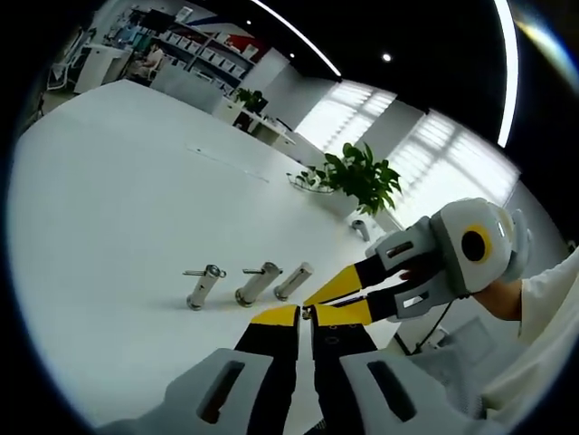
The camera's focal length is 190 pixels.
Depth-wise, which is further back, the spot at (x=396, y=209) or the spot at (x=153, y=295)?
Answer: spot at (x=396, y=209)
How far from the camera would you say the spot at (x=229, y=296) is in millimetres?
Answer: 201
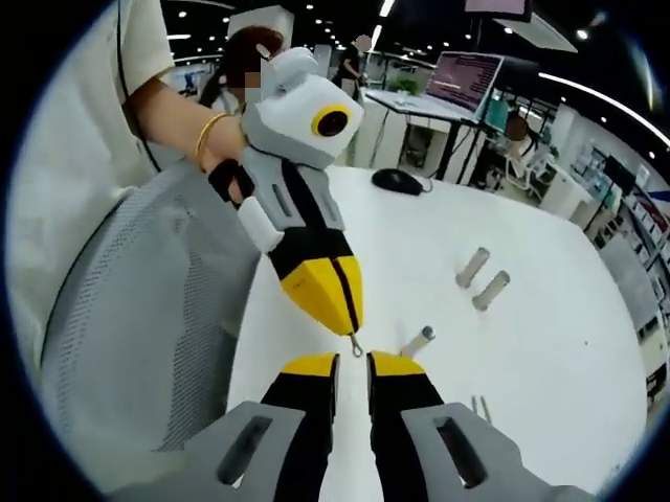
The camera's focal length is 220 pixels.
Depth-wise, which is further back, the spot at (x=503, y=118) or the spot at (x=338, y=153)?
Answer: spot at (x=503, y=118)
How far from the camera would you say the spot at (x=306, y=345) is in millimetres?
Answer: 212
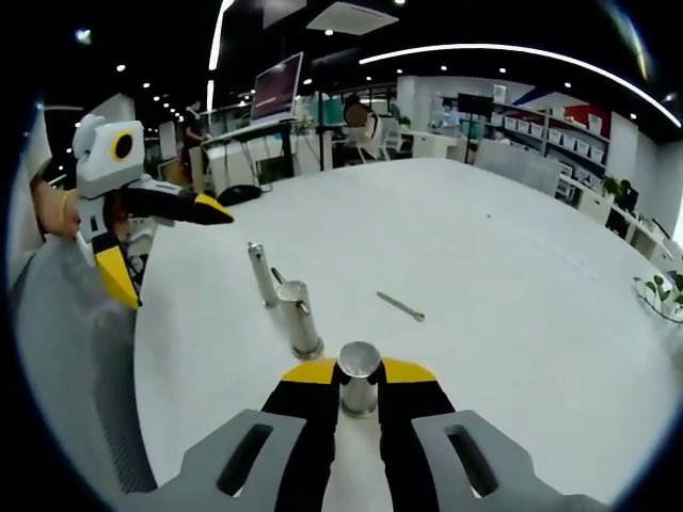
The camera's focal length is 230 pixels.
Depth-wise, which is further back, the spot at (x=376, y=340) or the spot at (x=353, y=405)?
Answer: spot at (x=376, y=340)
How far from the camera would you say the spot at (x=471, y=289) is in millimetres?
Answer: 222
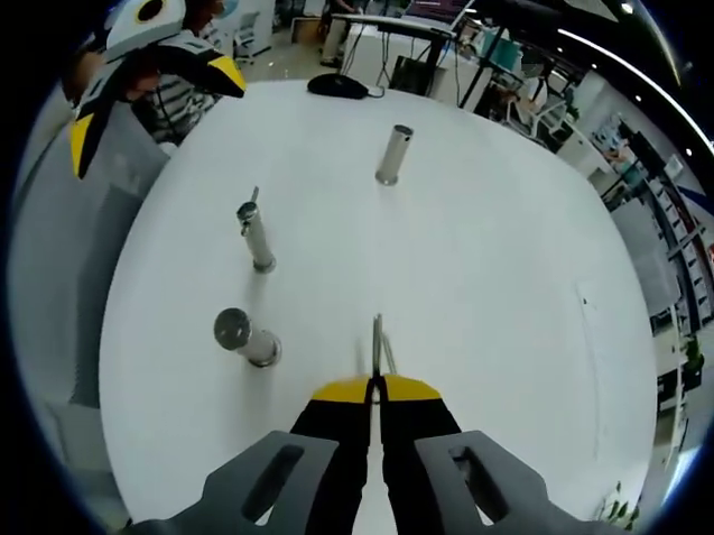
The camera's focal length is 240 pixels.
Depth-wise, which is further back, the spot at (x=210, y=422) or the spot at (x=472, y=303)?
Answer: spot at (x=472, y=303)
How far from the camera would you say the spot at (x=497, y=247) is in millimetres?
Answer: 231
